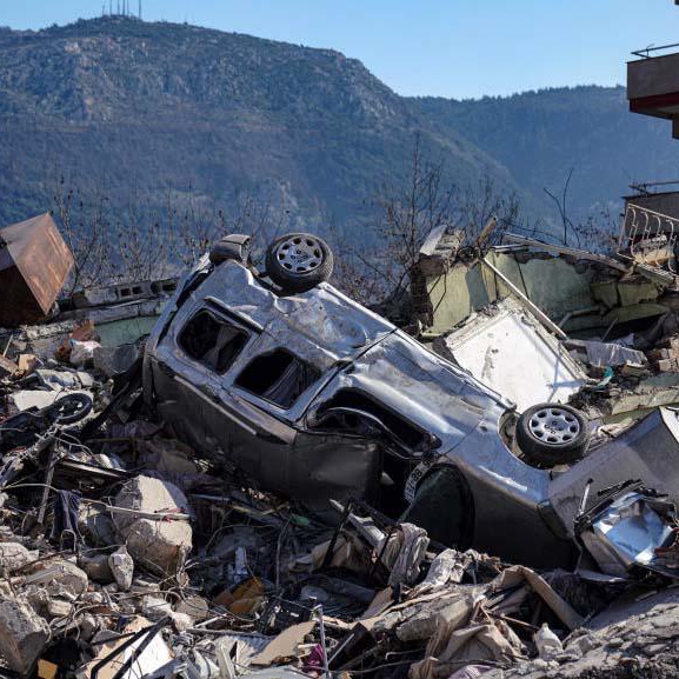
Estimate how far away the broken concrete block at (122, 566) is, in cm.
748.0
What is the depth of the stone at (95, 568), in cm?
758.6
